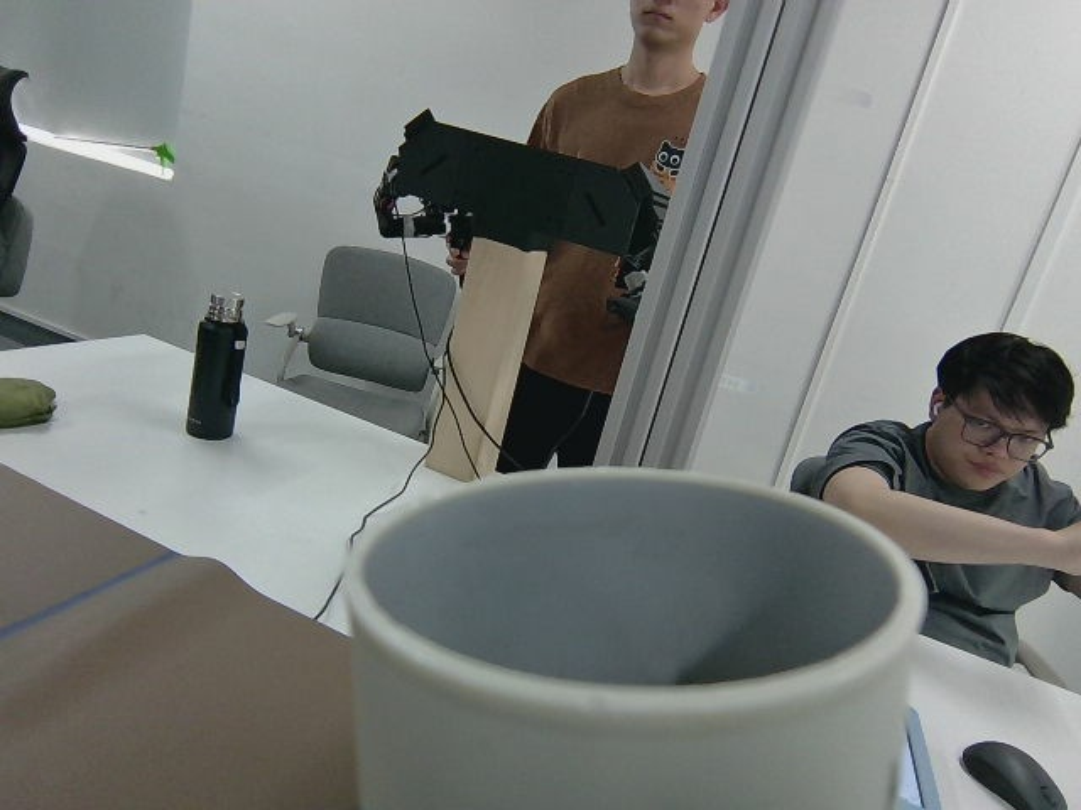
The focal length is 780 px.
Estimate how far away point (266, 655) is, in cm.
63.0
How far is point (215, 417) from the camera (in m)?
1.207
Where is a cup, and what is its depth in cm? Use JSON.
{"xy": [583, 640], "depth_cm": 15.6}
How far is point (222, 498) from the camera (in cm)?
105.8
